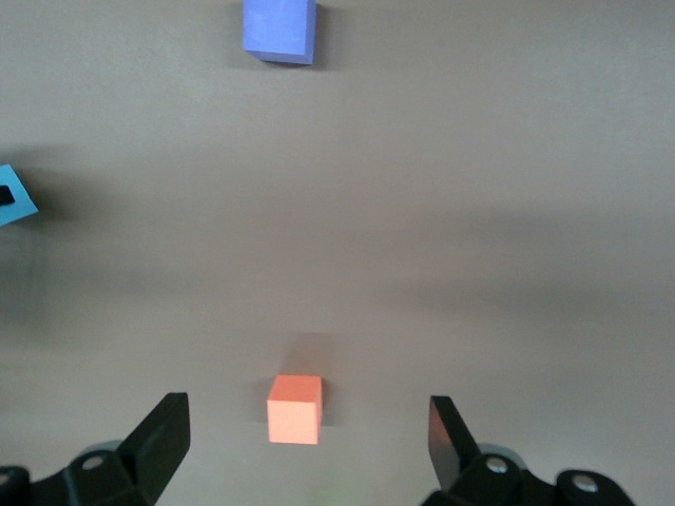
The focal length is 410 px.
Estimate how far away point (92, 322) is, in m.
0.549
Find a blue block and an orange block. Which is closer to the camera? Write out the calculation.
Blue block: at (280, 26), depth ≈ 37.9 cm
Orange block: at (293, 401), depth ≈ 50.6 cm
Comparison: 37.9 < 50.6
Answer: blue block
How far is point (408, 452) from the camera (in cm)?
58.2
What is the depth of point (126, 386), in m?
0.577
